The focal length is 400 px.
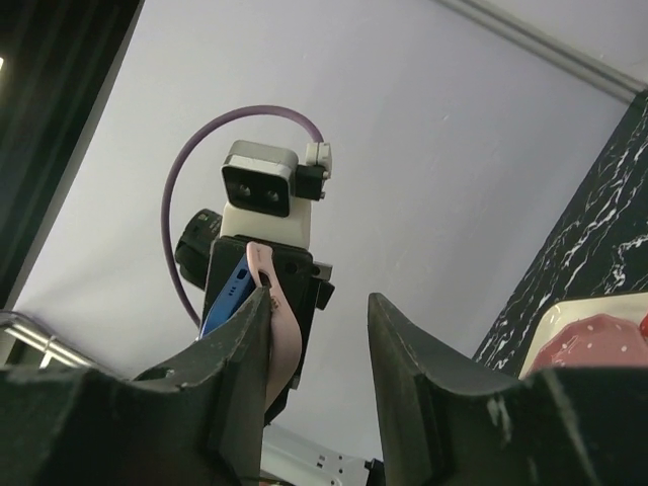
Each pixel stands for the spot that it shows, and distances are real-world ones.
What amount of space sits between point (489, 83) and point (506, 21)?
0.109 meters

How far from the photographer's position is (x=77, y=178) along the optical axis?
865 mm

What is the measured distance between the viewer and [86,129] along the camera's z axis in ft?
7.514

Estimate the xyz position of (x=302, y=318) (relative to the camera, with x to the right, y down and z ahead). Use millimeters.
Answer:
(-17, 46, 255)

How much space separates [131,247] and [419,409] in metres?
0.922

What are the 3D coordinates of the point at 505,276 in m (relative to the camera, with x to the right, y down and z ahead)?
(0.354, 0.059, 0.786)

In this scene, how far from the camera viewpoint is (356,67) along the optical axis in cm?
76.6

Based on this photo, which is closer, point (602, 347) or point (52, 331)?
point (602, 347)

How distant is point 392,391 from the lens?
0.092 metres

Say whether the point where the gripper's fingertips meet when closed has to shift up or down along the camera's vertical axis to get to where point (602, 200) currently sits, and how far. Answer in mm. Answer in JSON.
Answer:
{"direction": "up", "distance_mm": 92}

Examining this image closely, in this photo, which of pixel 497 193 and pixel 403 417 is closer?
pixel 403 417

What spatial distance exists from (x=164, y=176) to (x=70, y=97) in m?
1.738

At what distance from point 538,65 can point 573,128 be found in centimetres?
13.5

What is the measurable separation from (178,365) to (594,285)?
1.983ft

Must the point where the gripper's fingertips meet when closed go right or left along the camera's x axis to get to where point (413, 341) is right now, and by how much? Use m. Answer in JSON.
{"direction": "right", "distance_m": 0.022}

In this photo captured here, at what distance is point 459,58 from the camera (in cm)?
74.6

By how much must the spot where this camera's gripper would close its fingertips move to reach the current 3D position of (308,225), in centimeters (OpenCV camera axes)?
(-1.1, -3.4, 11.7)

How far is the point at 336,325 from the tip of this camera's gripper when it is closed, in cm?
70.4

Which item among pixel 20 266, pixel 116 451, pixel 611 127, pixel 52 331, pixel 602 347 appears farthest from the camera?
pixel 20 266

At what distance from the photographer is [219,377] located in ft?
0.240

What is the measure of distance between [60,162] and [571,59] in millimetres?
2457

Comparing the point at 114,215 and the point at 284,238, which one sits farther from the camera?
the point at 114,215

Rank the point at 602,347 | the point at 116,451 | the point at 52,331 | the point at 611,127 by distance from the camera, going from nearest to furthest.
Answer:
the point at 116,451 < the point at 602,347 < the point at 611,127 < the point at 52,331

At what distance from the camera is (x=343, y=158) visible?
0.792 m

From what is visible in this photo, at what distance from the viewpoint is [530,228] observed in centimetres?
77.0

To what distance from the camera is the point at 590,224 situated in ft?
2.023

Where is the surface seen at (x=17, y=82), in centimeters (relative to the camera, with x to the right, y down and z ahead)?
(-142.1, -75.5, 179.7)
